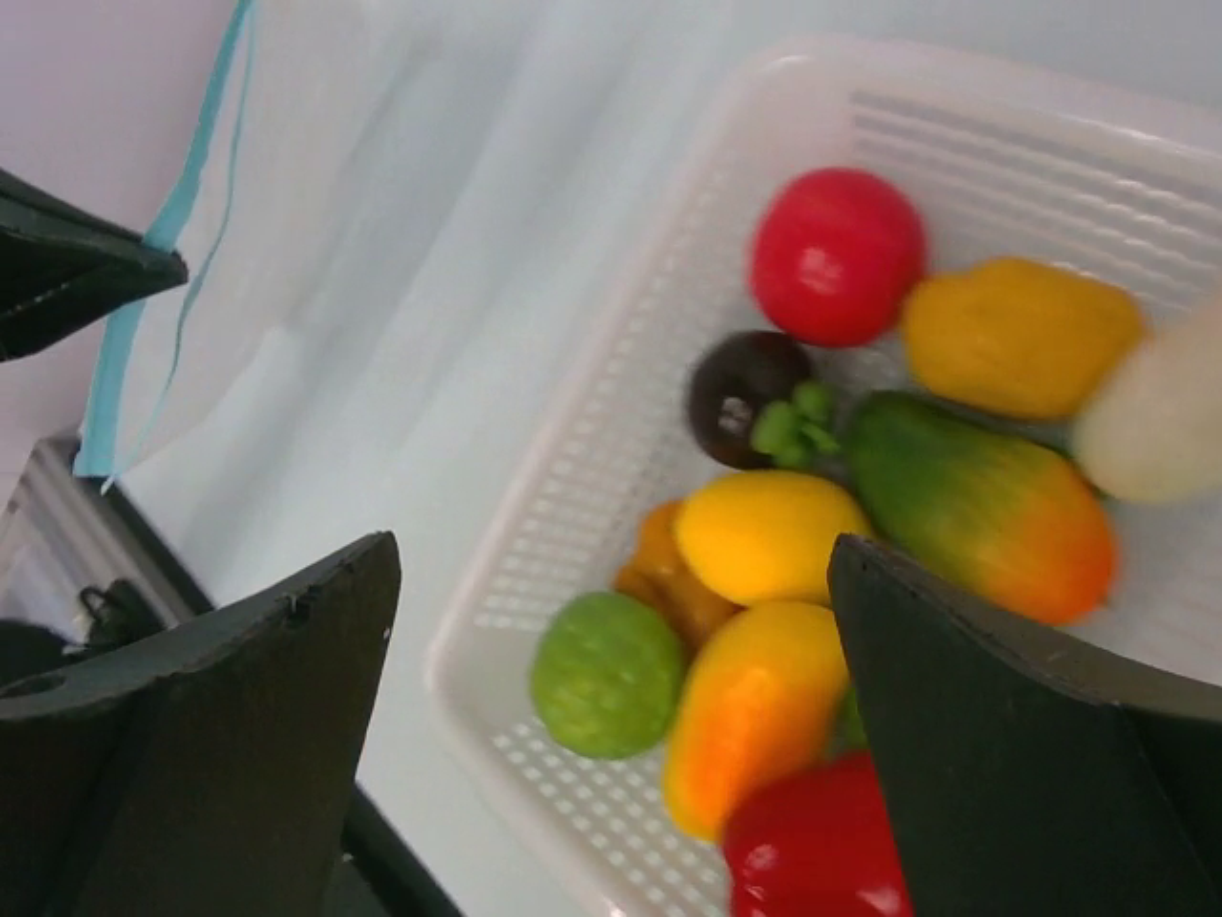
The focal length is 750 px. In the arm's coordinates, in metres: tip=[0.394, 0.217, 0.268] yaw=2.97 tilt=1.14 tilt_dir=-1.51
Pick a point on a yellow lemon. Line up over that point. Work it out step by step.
Yellow lemon: at (768, 537)
Going straight down, the gripper lands at: (819, 571)
Gap right in the picture ≈ -0.020 m
Gap up in the picture ≈ 0.014 m
Picture right, in the arm's axes = (cos(yaw), sin(yaw)) = (cos(2.97), sin(2.97)) = (-0.985, 0.171)
Picture up, in the arm's axes = (-sin(yaw), cos(yaw)) = (-0.171, -0.985)
Move = gap right × picture right + gap up × picture up = -0.020 × (-0.985, 0.171) + 0.014 × (-0.171, -0.985) = (0.017, -0.017) m
Goal = tip + move = (0.394, 0.217) + (0.017, -0.017) = (0.411, 0.200) m
Length of the move = √(0.017² + (-0.017)²) = 0.024 m
Lined up before moving (within 0.02 m)? 0.024 ≥ 0.02, so no
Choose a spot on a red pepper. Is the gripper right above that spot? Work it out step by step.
Red pepper: at (820, 841)
Going straight down, the gripper lands at: (819, 571)
Gap right in the picture ≈ 0.005 m
Gap up in the picture ≈ -0.093 m
Picture right, in the arm's axes = (cos(yaw), sin(yaw)) = (cos(2.97), sin(2.97)) = (-0.985, 0.171)
Picture up, in the arm's axes = (-sin(yaw), cos(yaw)) = (-0.171, -0.985)
Move = gap right × picture right + gap up × picture up = 0.005 × (-0.985, 0.171) + (-0.093) × (-0.171, -0.985) = (0.011, 0.092) m
Goal = tip + move = (0.394, 0.217) + (0.011, 0.092) = (0.405, 0.309) m
Length of the move = √(0.011² + 0.092²) = 0.093 m
Lined up (within 0.02 m)? 0.093 ≥ 0.02, so no
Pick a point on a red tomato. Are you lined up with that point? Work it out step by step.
Red tomato: at (835, 255)
Going straight down, the gripper lands at: (819, 571)
Gap right in the picture ≈ 0.017 m
Gap up in the picture ≈ 0.128 m
Picture right, in the arm's axes = (cos(yaw), sin(yaw)) = (cos(2.97), sin(2.97)) = (-0.985, 0.171)
Picture up, in the arm's axes = (-sin(yaw), cos(yaw)) = (-0.171, -0.985)
Move = gap right × picture right + gap up × picture up = 0.017 × (-0.985, 0.171) + 0.128 × (-0.171, -0.985) = (-0.039, -0.123) m
Goal = tip + move = (0.394, 0.217) + (-0.039, -0.123) = (0.355, 0.094) m
Length of the move = √((-0.039)² + (-0.123)²) = 0.129 m
Lined up (within 0.02 m)? 0.129 ≥ 0.02, so no
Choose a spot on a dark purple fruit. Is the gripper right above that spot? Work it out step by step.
Dark purple fruit: at (745, 392)
Going straight down, the gripper lands at: (819, 571)
Gap right in the picture ≈ -0.028 m
Gap up in the picture ≈ 0.079 m
Picture right, in the arm's axes = (cos(yaw), sin(yaw)) = (cos(2.97), sin(2.97)) = (-0.985, 0.171)
Picture up, in the arm's axes = (-sin(yaw), cos(yaw)) = (-0.171, -0.985)
Move = gap right × picture right + gap up × picture up = -0.028 × (-0.985, 0.171) + 0.079 × (-0.171, -0.985) = (0.014, -0.083) m
Goal = tip + move = (0.394, 0.217) + (0.014, -0.083) = (0.408, 0.134) m
Length of the move = √(0.014² + (-0.083)²) = 0.084 m
Lined up (within 0.02 m)? 0.084 ≥ 0.02, so no
